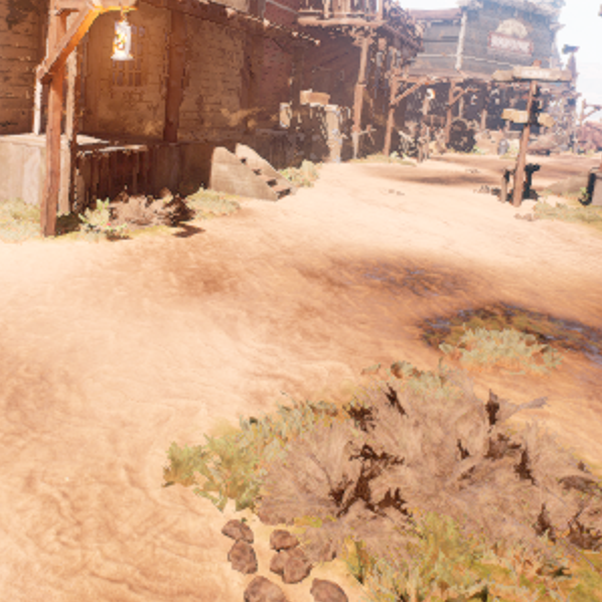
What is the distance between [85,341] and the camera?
17.5 feet

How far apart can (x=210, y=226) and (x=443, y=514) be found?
7157 mm

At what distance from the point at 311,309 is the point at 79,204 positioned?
15.2ft

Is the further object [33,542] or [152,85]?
[152,85]

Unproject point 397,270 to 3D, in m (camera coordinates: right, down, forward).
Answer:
(1.25, -0.46, 8.66)

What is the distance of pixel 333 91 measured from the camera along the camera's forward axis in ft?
92.5

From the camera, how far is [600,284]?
361 inches

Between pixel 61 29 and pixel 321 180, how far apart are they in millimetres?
9515

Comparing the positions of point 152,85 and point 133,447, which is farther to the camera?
point 152,85

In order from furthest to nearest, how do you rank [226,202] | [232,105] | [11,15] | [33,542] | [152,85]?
[232,105] > [152,85] > [226,202] > [11,15] > [33,542]

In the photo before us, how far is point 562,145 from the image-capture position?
1577 inches

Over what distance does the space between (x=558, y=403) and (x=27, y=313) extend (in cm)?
450

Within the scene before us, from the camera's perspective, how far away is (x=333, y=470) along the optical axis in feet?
11.6

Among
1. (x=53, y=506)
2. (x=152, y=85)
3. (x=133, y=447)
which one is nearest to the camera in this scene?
(x=53, y=506)

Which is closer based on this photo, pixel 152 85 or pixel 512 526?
pixel 512 526

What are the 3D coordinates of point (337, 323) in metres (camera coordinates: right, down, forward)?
(0.34, 0.16, 6.51)

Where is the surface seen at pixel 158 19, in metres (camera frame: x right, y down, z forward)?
(-3.24, -6.37, 13.47)

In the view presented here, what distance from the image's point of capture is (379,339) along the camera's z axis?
626 cm

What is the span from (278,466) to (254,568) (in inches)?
20.2

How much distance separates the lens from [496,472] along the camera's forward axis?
3764 mm

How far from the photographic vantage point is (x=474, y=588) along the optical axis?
3125 millimetres

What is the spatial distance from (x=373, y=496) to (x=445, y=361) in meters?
2.59

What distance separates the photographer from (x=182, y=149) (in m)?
12.1
